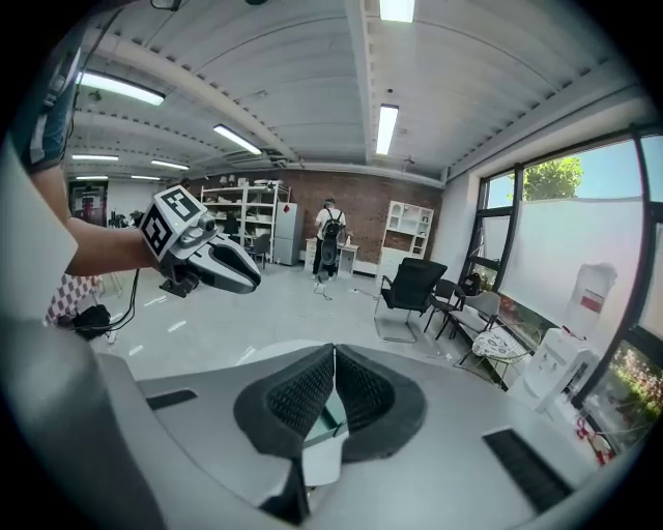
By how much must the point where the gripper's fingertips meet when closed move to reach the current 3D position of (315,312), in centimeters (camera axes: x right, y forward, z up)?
(-33.5, 293.7, -83.0)

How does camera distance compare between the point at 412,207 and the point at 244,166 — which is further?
the point at 244,166

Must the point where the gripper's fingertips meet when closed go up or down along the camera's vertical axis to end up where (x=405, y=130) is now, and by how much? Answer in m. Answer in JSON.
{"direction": "up", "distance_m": 3.367}

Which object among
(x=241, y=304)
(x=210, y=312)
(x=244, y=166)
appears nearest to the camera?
(x=210, y=312)

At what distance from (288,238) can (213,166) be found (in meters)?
6.275

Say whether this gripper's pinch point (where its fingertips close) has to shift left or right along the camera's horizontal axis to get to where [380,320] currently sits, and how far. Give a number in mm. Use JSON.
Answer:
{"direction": "right", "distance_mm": 983}

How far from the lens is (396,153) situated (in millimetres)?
4063

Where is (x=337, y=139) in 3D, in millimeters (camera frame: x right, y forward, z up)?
(137, 3852, 3823)

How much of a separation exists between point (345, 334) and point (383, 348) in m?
0.659

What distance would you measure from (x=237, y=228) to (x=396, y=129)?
6.441 m

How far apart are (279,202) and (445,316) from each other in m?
6.261

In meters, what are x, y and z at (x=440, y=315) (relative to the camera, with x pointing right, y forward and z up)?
(2.771, 3.446, -1.210)

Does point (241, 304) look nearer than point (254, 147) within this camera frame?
Yes

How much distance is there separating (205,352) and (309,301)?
222.2 cm

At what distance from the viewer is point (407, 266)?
81.54 inches

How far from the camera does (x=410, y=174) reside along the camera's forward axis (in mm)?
4350

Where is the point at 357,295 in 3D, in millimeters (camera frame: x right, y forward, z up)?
(674, 4085, -734)

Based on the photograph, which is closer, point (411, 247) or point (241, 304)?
point (241, 304)

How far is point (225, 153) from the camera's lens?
4588 mm

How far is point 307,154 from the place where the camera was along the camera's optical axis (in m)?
5.177

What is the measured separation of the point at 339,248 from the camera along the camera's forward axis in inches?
210.09

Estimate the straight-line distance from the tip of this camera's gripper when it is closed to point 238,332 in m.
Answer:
2.619

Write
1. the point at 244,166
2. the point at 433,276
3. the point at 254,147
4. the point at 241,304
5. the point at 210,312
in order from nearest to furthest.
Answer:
the point at 433,276 → the point at 210,312 → the point at 241,304 → the point at 254,147 → the point at 244,166

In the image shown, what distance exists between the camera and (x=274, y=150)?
15.910 feet

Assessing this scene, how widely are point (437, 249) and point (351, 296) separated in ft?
11.931

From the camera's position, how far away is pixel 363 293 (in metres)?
4.255

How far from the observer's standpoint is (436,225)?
5.058 metres
